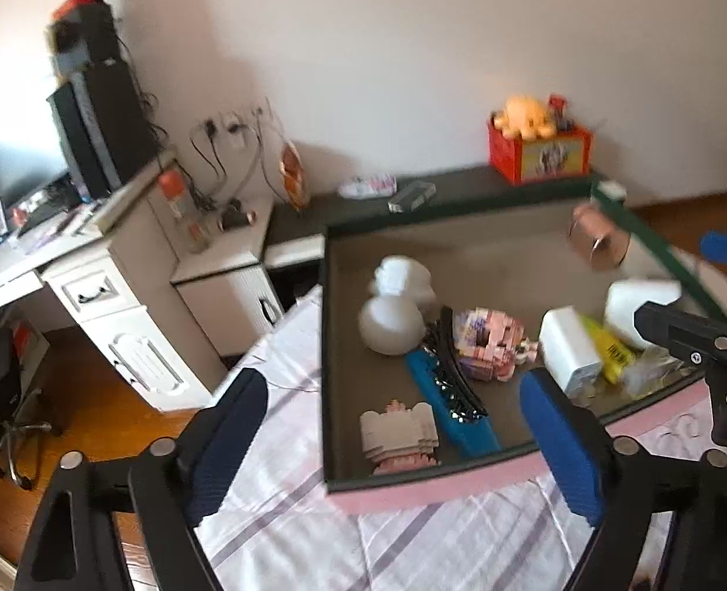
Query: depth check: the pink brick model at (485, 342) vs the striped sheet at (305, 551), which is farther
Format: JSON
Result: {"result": "pink brick model"}
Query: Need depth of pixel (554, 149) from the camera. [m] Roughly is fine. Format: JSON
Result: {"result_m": 0.98}
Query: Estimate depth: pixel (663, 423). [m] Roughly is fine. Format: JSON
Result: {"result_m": 0.16}
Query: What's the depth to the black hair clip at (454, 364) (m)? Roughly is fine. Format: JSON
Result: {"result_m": 0.22}
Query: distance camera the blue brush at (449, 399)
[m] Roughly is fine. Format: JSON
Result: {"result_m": 0.20}
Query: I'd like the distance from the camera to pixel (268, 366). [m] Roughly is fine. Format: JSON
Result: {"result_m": 0.28}
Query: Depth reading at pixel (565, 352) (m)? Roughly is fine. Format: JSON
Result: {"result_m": 0.19}
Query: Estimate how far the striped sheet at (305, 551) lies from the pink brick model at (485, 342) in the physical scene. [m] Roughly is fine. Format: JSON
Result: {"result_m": 0.18}
